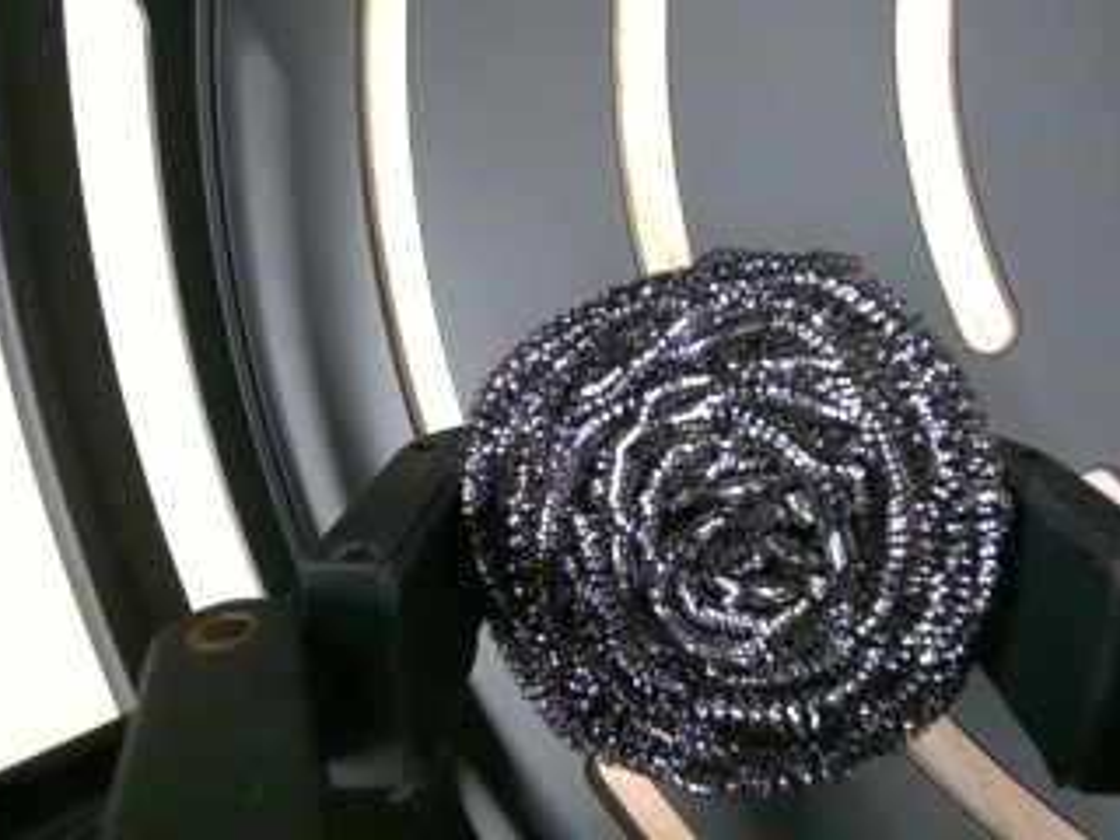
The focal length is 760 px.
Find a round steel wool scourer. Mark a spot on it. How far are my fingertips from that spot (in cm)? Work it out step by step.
Where the fingertips would meet: pixel (699, 463), depth ~ 11.2 cm
Round steel wool scourer: pixel (736, 498), depth ~ 6.2 cm
Ahead = object depth - fingertip depth = 6.2 - 11.2 = -5.0 cm
Right of the fingertips ~ -0.1 cm
Down from the fingertips ~ 0.0 cm
Total distance = sqrt(ahead**2 + right**2 + down**2) = sqrt((-5.0)**2 + (-0.1)**2 + 0.0**2) = 5.0 cm
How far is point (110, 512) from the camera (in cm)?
9.0
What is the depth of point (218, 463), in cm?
12.5
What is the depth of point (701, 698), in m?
0.064
